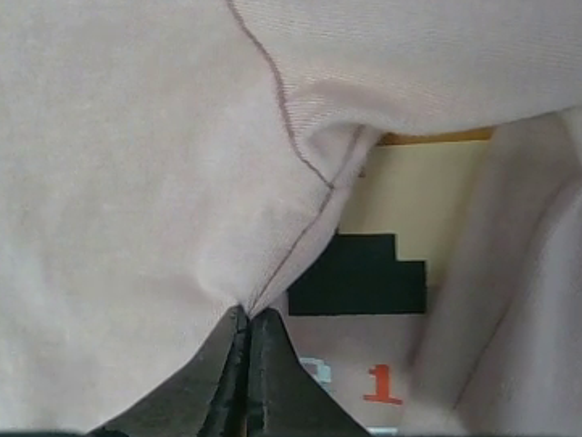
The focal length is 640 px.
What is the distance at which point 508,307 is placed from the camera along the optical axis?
14.0 cm

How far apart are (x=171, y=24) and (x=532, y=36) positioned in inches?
2.93

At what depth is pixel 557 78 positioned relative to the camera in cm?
12.2

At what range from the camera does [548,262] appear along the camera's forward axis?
0.13 meters

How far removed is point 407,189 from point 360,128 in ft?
0.06

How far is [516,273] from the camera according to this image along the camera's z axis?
0.14m

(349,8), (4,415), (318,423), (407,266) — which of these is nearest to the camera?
(318,423)

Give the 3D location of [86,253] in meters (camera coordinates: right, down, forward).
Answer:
(-0.052, 0.009, 0.161)

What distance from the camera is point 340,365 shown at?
0.525 ft

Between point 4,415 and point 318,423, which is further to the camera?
point 4,415

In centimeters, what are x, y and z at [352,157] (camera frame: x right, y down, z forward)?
(1.3, -1.3, 14.0)

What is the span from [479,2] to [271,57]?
43 mm

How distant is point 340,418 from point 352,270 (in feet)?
0.23

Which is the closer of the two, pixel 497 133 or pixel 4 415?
pixel 497 133

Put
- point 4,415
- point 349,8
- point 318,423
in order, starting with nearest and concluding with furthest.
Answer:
point 318,423 < point 349,8 < point 4,415

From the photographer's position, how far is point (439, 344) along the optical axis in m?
0.15

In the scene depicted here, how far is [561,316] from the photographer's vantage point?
0.14 m

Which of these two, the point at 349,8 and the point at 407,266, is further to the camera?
the point at 407,266

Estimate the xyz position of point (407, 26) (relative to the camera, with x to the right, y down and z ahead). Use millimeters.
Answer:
(23, -37, 126)

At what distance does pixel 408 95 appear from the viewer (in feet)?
0.43

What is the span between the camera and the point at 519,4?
118 mm

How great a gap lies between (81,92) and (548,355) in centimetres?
12.2

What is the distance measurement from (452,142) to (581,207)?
29 mm
